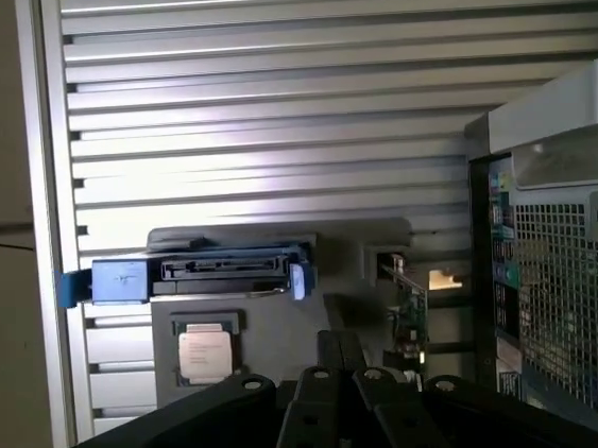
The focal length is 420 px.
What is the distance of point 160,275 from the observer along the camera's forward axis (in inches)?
7.81

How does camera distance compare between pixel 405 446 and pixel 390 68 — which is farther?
pixel 390 68

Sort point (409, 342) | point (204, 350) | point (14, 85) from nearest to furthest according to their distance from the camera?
point (409, 342)
point (204, 350)
point (14, 85)

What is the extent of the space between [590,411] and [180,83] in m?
0.36

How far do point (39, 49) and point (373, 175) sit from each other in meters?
0.30

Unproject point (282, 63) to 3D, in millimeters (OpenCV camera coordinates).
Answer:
(-14, -132, 344)

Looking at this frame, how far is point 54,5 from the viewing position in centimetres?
34.7

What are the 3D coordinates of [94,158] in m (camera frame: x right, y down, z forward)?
(-0.172, -0.055, 0.352)

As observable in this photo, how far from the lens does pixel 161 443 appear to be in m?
0.08

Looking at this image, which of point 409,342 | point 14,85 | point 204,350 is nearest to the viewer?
point 409,342

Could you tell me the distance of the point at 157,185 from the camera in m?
0.35

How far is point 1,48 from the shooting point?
1205 millimetres

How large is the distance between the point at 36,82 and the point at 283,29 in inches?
8.25

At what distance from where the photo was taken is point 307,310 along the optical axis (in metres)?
0.34

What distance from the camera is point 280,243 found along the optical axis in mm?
334

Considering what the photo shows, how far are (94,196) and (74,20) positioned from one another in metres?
0.15

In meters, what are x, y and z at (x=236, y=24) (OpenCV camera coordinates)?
(-0.051, -0.164, 0.343)

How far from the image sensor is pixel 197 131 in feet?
1.14

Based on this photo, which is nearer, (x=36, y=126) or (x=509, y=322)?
(x=509, y=322)

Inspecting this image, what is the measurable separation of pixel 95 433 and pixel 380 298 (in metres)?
0.27

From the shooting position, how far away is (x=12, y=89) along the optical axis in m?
1.21

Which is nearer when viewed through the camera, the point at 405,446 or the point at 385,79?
the point at 405,446

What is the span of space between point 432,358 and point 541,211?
160 mm
